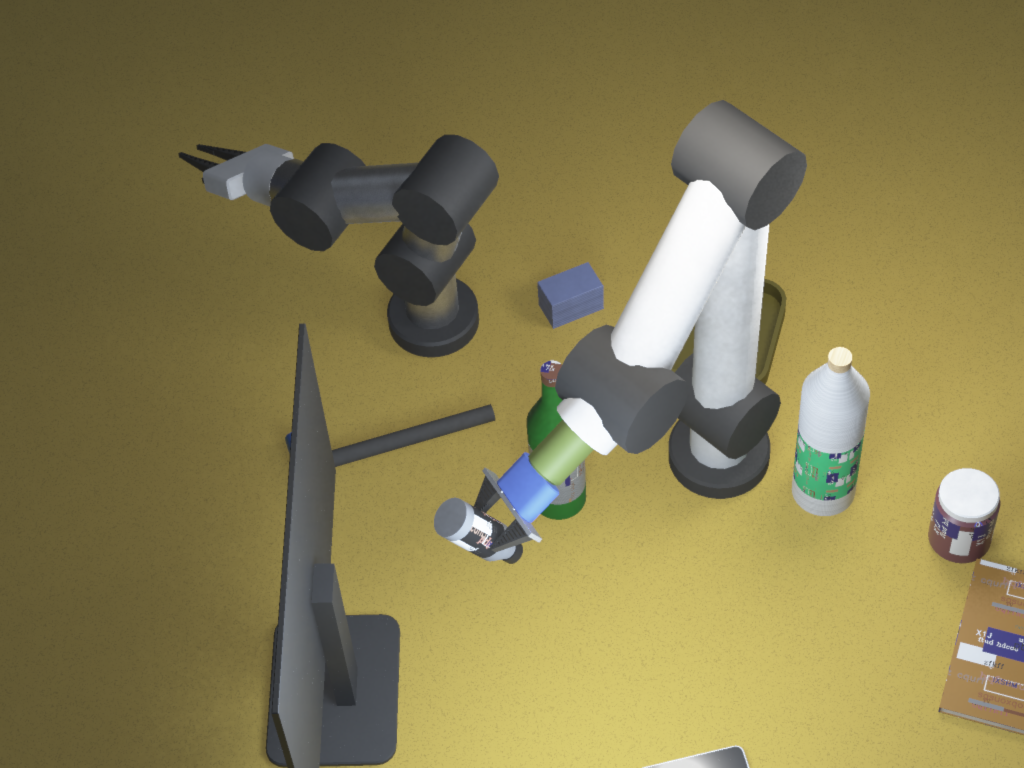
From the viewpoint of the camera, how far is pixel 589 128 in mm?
3417

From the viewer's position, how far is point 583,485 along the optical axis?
9.724ft

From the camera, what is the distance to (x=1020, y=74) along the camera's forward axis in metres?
3.440

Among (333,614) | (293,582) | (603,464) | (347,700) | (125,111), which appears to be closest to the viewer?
(293,582)

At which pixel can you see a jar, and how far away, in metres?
(964,515), 2.830 metres

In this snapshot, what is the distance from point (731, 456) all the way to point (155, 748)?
33.64 inches

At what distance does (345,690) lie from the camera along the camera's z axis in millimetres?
2795

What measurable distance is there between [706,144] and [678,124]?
0.913 m

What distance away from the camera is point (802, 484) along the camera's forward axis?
294.2 cm

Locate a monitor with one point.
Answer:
(323,620)

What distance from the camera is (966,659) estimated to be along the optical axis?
282.2cm

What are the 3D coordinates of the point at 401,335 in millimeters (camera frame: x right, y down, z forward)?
(-161, -71, 3152)

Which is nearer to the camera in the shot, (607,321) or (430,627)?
(430,627)

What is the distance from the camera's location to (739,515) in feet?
9.789

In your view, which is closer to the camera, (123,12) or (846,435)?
(846,435)

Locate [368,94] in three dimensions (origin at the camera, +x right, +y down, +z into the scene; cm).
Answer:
(-23.1, -46.7, 348.3)

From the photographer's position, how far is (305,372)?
2.628 m

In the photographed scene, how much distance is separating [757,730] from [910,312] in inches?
28.50

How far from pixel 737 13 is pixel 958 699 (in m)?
1.286
